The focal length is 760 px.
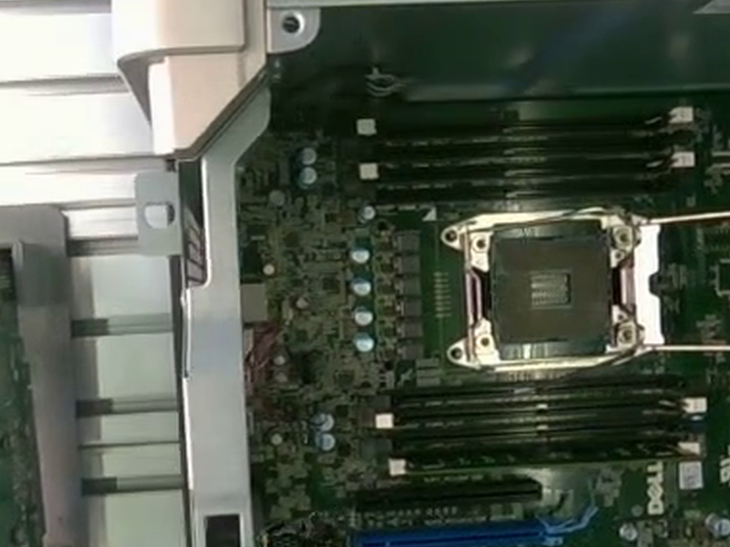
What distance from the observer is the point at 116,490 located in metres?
0.359

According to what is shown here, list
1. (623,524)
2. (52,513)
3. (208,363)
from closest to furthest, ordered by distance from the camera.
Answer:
(208,363)
(52,513)
(623,524)

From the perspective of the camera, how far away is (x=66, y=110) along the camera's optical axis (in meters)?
0.362

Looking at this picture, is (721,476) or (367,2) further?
(721,476)

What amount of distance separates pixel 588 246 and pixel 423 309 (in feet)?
0.278

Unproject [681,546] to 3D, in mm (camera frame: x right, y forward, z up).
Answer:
(155, 383, -135)

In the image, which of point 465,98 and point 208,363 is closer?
point 208,363

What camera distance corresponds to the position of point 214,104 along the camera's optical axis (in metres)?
0.209

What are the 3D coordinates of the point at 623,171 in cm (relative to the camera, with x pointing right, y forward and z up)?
(12.2, 38.2, 4.8)

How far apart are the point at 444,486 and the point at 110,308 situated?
184 millimetres

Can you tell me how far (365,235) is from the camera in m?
0.364

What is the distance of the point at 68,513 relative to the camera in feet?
1.151

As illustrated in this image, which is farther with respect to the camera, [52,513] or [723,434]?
[723,434]

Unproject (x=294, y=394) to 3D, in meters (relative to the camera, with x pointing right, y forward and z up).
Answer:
(-0.033, 0.354, -0.057)

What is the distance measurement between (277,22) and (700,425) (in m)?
0.290

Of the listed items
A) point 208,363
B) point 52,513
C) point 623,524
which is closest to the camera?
point 208,363

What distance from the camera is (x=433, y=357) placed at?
0.366 meters

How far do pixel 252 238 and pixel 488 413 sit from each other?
0.460 ft

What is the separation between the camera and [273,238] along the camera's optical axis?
14.06 inches

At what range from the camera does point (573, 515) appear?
0.374m

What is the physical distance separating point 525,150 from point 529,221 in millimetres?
34

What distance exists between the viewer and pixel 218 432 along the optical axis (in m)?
0.202

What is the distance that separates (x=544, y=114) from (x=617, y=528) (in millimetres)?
204
